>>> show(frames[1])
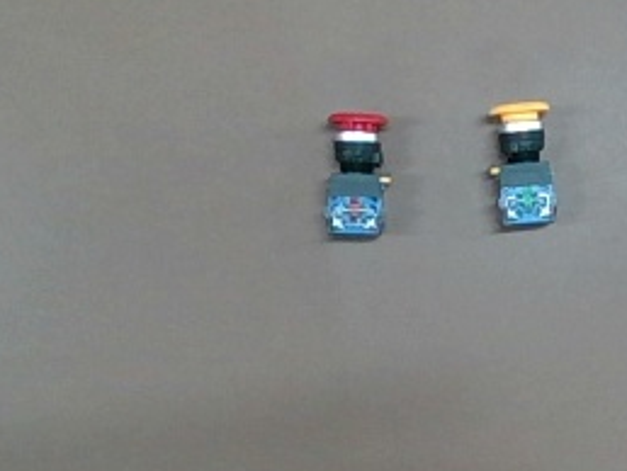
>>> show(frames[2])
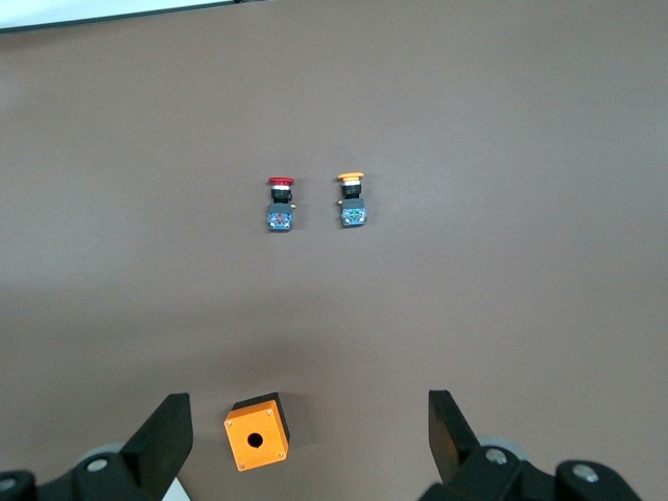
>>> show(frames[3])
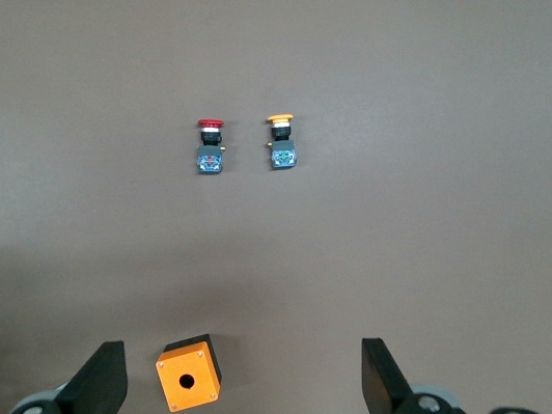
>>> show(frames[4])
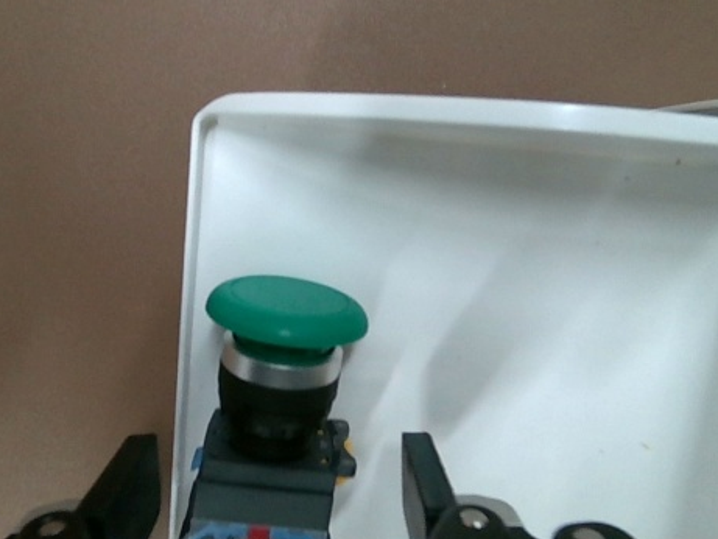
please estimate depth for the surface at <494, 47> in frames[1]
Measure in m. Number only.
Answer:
0.610
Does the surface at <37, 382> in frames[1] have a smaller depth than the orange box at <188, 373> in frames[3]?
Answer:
No.
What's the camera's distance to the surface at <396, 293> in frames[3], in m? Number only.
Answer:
0.635
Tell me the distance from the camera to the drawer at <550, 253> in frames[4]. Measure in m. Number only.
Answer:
0.167
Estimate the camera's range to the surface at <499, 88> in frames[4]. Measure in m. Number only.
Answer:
0.233
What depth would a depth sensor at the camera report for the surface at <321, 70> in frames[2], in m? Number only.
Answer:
0.608
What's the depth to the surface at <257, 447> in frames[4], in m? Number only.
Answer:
0.133
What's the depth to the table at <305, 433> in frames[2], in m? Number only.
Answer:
0.634
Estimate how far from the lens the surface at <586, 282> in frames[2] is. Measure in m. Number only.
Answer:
0.627
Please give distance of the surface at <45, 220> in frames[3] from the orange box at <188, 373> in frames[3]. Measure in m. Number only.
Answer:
0.319
